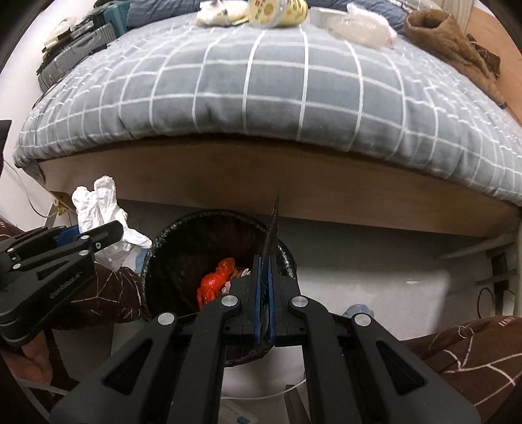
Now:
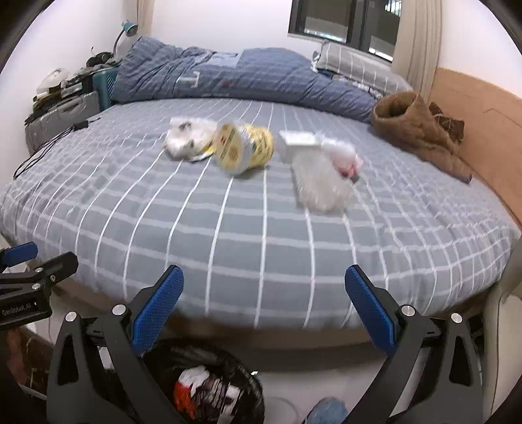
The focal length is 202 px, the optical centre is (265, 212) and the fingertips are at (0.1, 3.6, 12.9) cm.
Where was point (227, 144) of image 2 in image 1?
[262, 4]
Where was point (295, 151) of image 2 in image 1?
[328, 17]
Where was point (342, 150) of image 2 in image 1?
[375, 19]
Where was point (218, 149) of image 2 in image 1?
[252, 13]
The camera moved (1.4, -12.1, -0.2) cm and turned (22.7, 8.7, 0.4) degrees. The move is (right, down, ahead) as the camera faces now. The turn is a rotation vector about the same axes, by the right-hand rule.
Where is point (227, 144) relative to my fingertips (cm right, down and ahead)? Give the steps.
In image 1: (262, 4)
Lens distortion: too large to triangulate
Depth ~ 28.8 cm
Right of the camera ~ -5.8 cm
Down from the camera ~ -10.2 cm
Offset = (right, down, depth) - fingertips = (-5.8, -10.2, 28.8) - (0.1, 3.6, 12.9) = (-5.9, -13.8, 15.9) cm
Between the fingers? no
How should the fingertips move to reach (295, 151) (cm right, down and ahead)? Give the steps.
In image 1: (328, 17)
Lens distortion: too large to triangulate
Depth ~ 34.0 cm
Right of the camera ~ 5.1 cm
Down from the camera ~ -10.8 cm
Offset = (right, down, depth) - fingertips = (5.1, -10.8, 34.0) - (0.1, 3.6, 12.9) = (5.0, -14.4, 21.1) cm
Between the fingers? no
